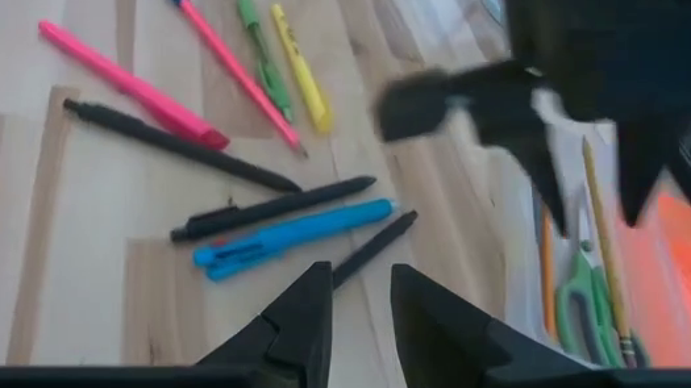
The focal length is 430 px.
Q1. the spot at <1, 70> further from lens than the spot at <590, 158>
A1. No.

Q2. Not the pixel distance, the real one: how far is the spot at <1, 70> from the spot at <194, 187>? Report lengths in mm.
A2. 127 mm.

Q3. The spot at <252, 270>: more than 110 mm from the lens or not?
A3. Yes.

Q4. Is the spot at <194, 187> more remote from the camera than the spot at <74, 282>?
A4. Yes.

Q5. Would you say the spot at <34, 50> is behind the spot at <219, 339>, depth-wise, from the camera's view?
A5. Yes.

